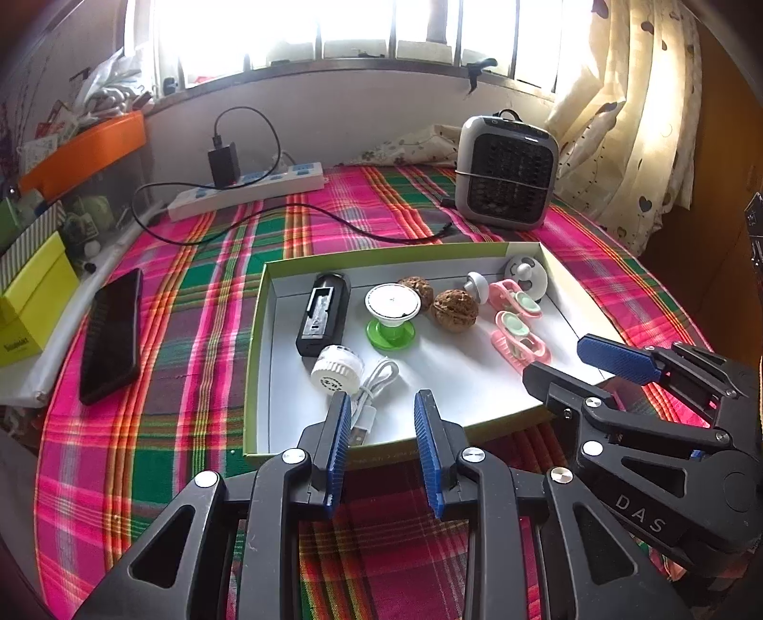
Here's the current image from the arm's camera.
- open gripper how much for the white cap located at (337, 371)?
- 0.026 metres
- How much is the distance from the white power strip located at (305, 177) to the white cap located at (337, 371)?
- 0.342 metres
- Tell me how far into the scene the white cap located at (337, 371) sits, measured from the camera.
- 0.150 metres
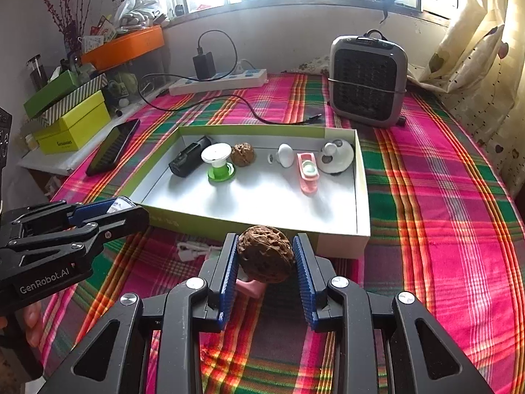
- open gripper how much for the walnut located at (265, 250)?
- 0.026 metres
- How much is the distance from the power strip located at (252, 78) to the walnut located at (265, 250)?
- 0.455 metres
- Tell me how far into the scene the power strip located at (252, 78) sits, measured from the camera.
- 0.466 metres
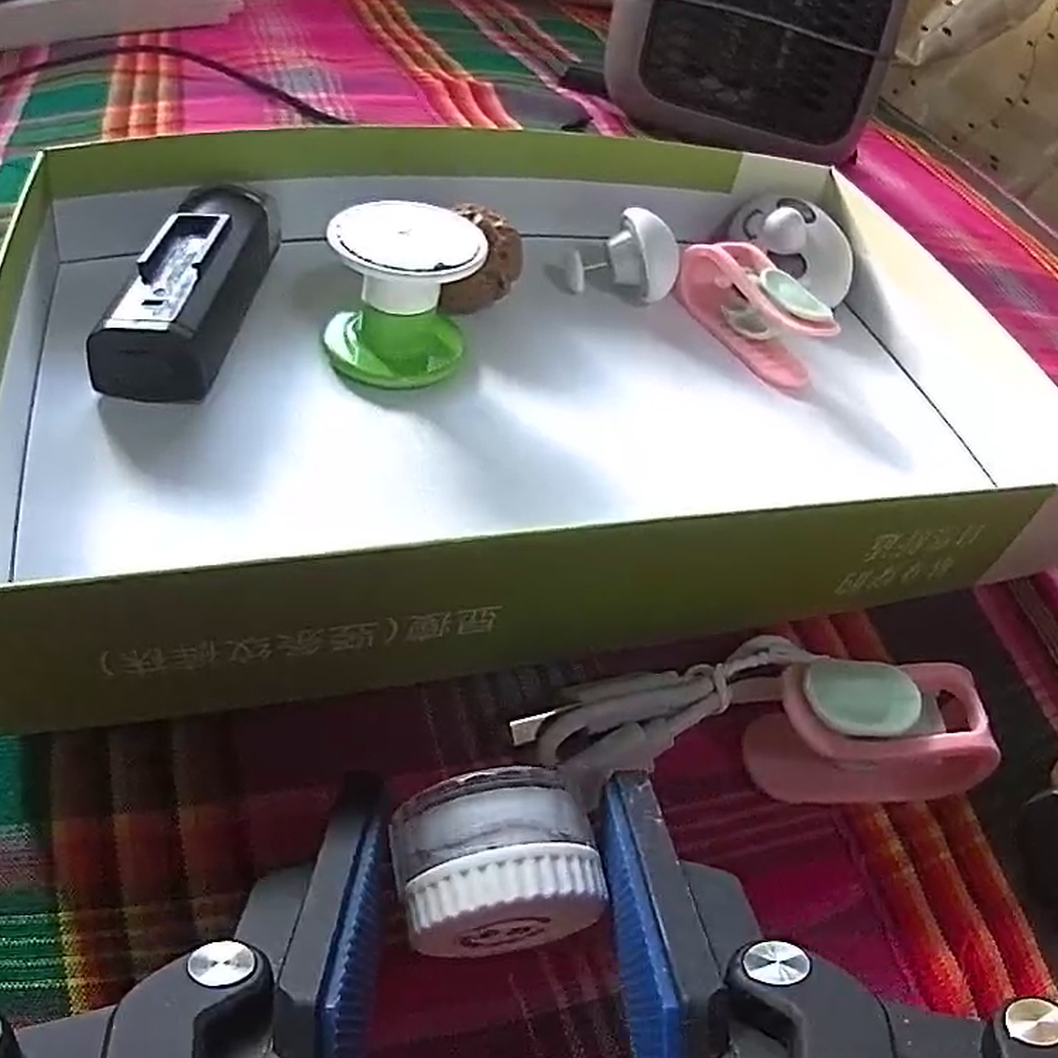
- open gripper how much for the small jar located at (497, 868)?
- 0.026 metres
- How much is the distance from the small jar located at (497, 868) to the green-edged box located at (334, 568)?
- 0.044 metres
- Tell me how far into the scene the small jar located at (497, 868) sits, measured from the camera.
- 0.102 metres
